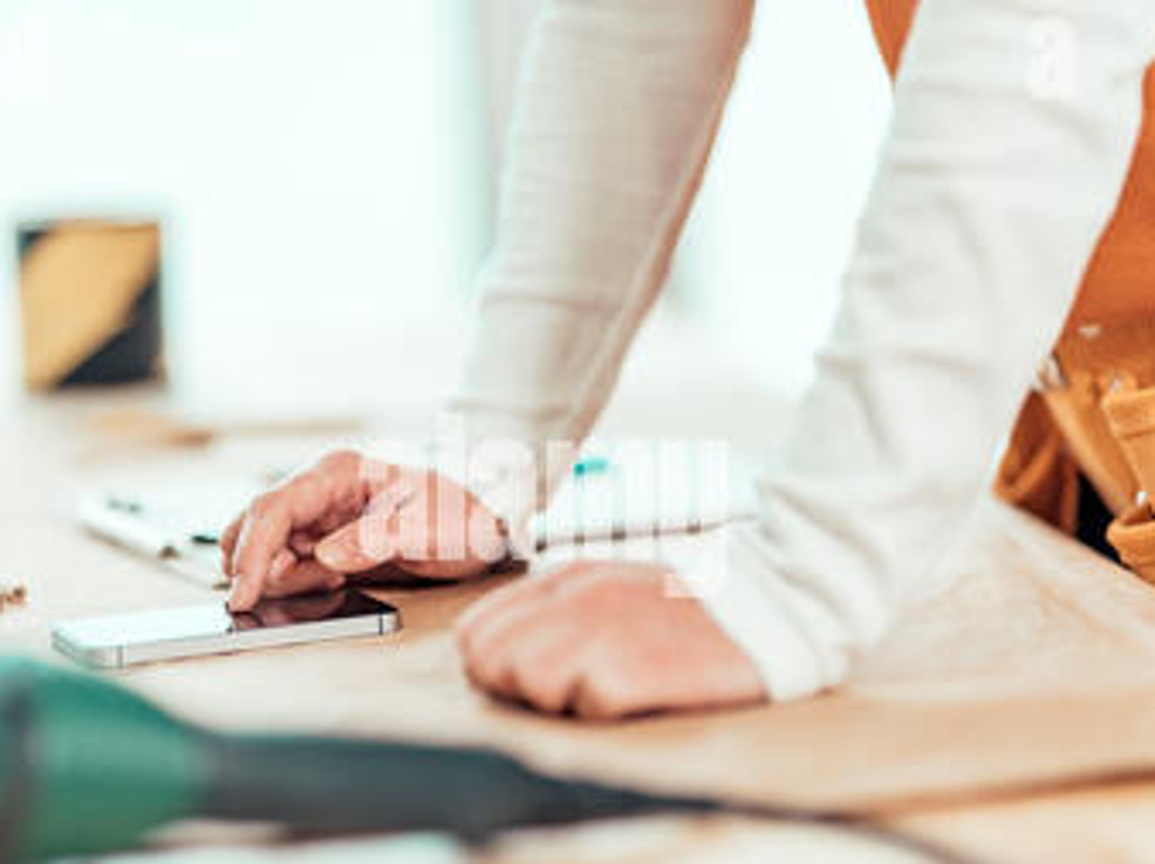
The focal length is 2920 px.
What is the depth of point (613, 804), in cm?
92.7
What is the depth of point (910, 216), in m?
0.986
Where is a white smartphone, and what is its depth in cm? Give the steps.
Location: (223, 630)
Edge pixels: (52, 647), (398, 612)
Apparent size = sqrt((398 - 52)**2 + (647 - 612)**2) = 348 px
Physical size ~ 13.3 cm
Distance from the camera = focal length * physical size / apparent size = 2920 * 13.3 / 348 = 111.6 cm
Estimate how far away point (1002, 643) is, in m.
1.080
